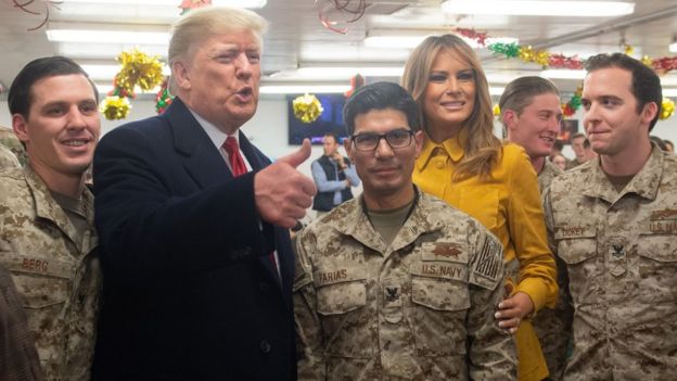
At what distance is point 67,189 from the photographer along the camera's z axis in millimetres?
2381

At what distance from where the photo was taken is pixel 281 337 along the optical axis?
2.11 m

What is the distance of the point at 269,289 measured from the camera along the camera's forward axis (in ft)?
6.75

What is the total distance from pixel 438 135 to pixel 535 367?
0.83 meters

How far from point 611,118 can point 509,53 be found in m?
6.20

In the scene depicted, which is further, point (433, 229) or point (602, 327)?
point (602, 327)

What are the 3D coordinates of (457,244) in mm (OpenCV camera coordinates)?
(338, 155, 2332)

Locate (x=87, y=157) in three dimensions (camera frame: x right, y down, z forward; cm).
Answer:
(-73, -9, 237)

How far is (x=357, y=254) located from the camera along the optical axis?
2.35 metres

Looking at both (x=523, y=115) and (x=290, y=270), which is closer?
(x=290, y=270)

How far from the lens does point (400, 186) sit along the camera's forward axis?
2.36 metres

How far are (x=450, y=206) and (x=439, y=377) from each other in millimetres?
502

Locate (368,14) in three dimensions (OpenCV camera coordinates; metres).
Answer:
(0.32, -1.89, 8.82)

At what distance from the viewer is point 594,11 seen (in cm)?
779

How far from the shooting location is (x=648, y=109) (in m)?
2.96

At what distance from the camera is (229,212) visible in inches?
61.2

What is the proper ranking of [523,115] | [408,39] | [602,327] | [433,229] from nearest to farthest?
[433,229], [602,327], [523,115], [408,39]

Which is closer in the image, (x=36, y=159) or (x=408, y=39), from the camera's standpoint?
(x=36, y=159)

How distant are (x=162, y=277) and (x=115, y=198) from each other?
0.22m

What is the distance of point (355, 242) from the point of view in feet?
7.76

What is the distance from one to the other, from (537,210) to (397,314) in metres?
0.70

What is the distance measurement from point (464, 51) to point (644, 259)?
0.93m

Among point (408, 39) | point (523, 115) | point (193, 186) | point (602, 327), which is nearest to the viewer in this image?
point (193, 186)
